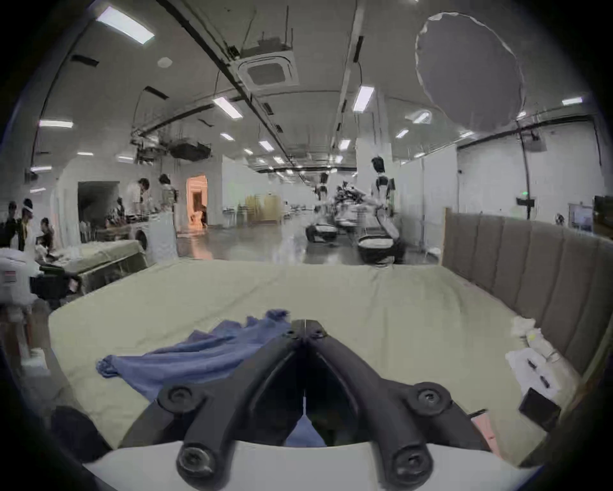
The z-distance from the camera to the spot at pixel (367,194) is 7.4 feet.
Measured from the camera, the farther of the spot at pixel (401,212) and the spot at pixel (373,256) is the spot at pixel (401,212).
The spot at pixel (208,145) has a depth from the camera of 20.7 feet.
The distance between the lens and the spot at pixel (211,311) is 1.8 feet.
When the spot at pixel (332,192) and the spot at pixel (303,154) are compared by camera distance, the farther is the spot at pixel (303,154).
